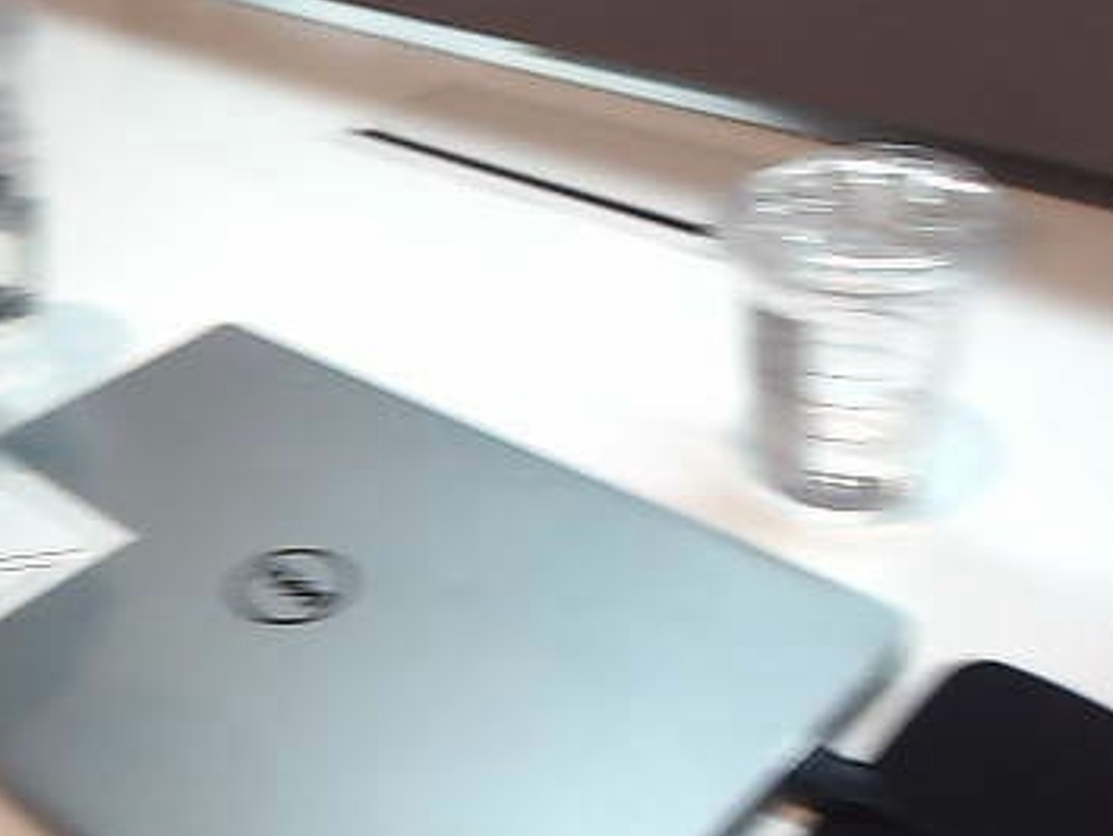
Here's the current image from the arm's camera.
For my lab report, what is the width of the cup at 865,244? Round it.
~7 centimetres

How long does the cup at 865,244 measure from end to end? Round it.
~12 centimetres

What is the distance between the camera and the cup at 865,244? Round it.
~47 centimetres

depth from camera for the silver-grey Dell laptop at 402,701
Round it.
~43 centimetres

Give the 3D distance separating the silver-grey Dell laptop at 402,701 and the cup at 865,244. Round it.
~21 centimetres

